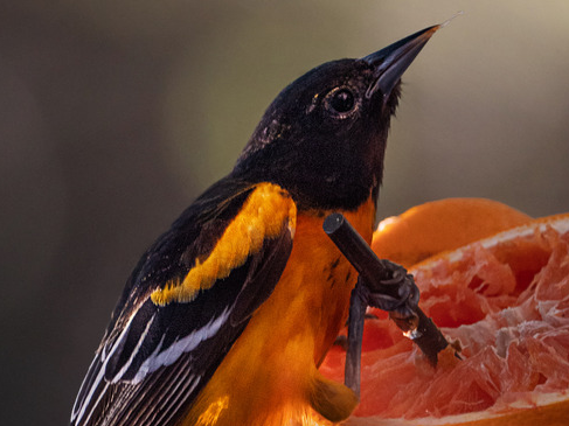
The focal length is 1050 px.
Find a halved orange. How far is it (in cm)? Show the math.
Pixel: (442, 228)
Endpoints: (373, 244), (528, 216)
Span in the image = √((528 − 373)² + (244 − 216)²) = 158 px
Actual span ≈ 3.0 cm
Depth = focal length × actual span ÷ span in the image = 1050 × 3.0 ÷ 158 = 19.9 cm
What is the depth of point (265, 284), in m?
0.174
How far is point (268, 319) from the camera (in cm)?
17.4
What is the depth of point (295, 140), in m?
0.192
